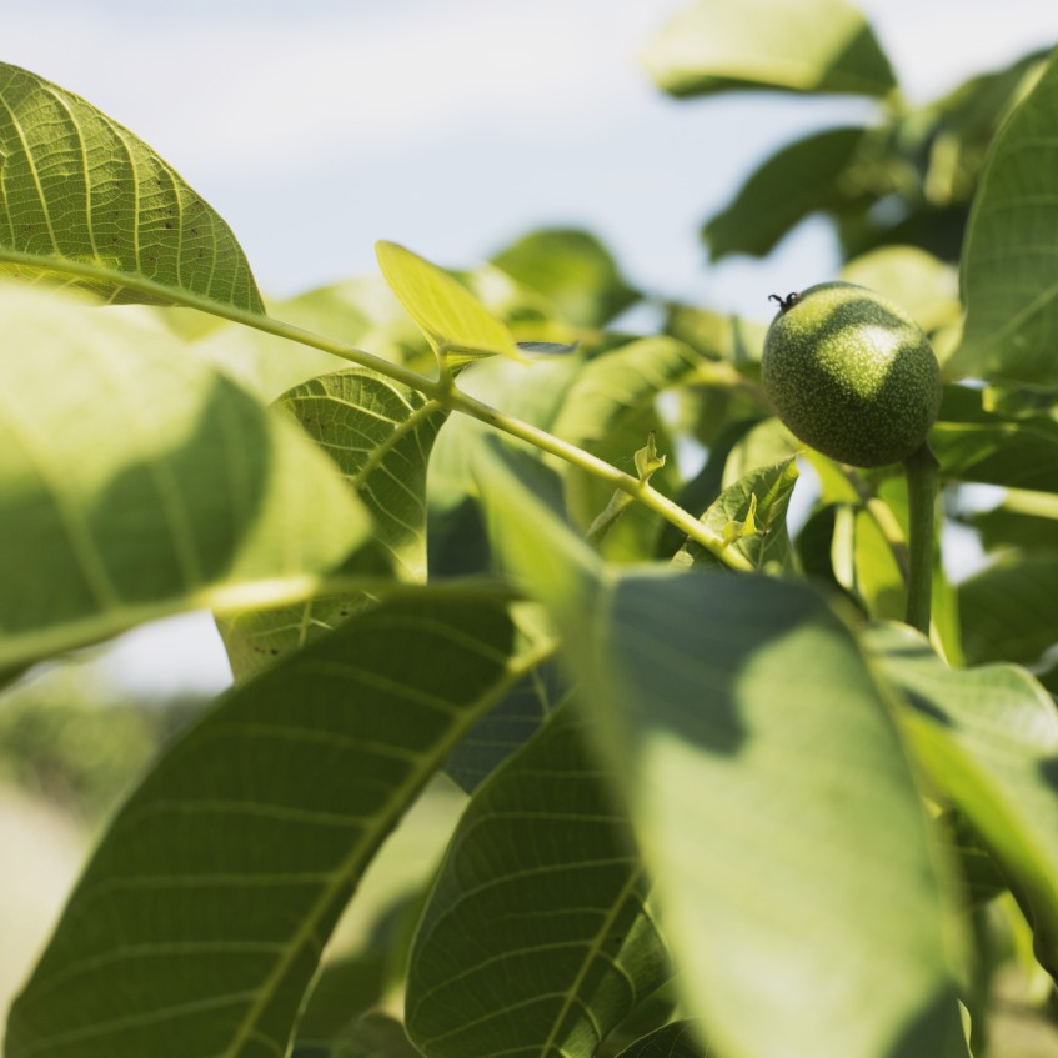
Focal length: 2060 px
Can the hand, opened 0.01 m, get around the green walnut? No.
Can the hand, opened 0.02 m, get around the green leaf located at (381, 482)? No.
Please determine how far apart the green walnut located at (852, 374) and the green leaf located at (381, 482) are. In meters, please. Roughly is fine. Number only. 0.09
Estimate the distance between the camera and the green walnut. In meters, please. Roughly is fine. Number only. 0.38
